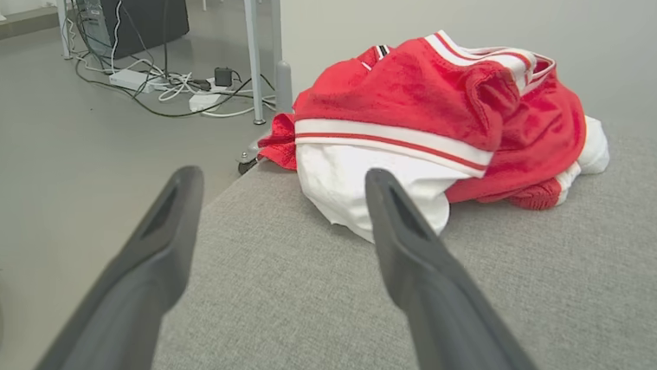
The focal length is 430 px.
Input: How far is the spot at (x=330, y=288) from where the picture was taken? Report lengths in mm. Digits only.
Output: 273
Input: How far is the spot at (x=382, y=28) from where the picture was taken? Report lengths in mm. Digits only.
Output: 888
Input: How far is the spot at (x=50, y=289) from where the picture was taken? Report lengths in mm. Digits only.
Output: 780
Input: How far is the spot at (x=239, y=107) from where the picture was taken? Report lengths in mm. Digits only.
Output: 1437
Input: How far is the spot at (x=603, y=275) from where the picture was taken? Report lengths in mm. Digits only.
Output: 271
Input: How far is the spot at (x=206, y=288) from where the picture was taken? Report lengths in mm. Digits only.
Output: 275
